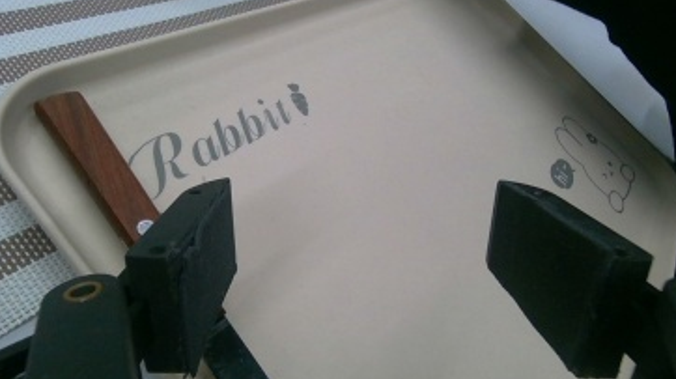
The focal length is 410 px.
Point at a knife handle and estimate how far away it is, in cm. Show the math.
Position in the image: (64, 112)
Opposite edges: (80, 175), (116, 151)
Apparent size = √((116 - 80)² + (175 - 151)²) = 43 px
True size ≈ 1.4 cm
Depth = focal length × true size / apparent size = 410 × 1.4 / 43 = 13.3 cm
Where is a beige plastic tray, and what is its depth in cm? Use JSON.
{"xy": [391, 336], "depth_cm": 16.2}
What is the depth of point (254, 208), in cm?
16.5
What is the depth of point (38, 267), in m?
0.13
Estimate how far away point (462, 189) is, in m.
0.22
